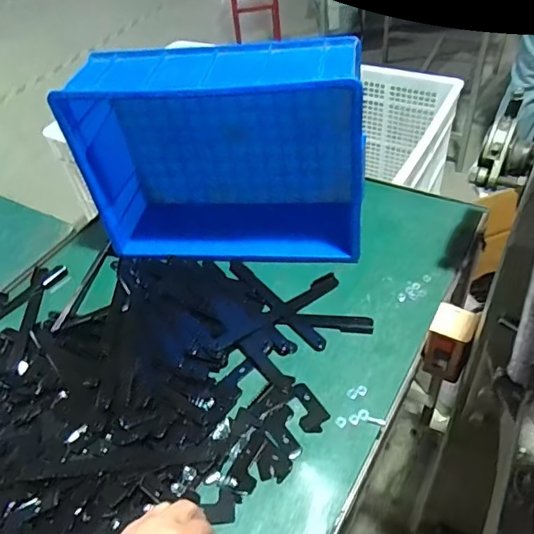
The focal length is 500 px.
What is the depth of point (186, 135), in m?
0.686
